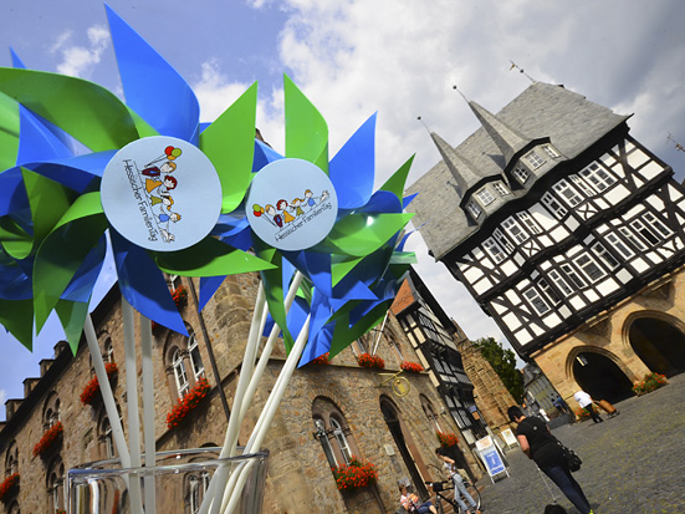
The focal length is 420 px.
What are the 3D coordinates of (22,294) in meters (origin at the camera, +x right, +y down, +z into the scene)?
(-0.93, 0.11, 1.24)

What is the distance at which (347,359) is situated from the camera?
448 inches

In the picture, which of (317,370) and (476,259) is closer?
(317,370)

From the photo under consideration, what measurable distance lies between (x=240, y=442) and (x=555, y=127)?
71.3 feet

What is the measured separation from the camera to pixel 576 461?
4.13 meters

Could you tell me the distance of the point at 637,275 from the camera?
1695cm

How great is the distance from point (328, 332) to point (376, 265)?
472mm

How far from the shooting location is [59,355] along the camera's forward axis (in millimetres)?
13850

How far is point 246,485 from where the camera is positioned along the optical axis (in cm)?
114

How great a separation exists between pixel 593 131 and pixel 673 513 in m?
19.9

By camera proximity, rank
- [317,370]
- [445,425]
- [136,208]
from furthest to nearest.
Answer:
1. [445,425]
2. [317,370]
3. [136,208]

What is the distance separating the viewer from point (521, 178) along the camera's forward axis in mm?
20206

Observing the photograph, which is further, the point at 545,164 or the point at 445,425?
the point at 545,164

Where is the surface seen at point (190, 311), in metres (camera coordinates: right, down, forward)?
(-3.63, 1.31, 10.09)

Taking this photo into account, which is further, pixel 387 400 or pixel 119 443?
pixel 387 400

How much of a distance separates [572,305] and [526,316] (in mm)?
1877

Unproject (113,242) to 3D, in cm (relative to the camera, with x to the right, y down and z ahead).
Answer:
(-66, -4, 122)

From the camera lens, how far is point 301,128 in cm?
164

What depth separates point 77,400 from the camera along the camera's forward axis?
12506mm

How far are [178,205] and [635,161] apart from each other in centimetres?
2242

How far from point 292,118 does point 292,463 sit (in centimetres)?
719

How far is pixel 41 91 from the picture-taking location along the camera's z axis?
114cm

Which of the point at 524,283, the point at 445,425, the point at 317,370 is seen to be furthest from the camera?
the point at 524,283
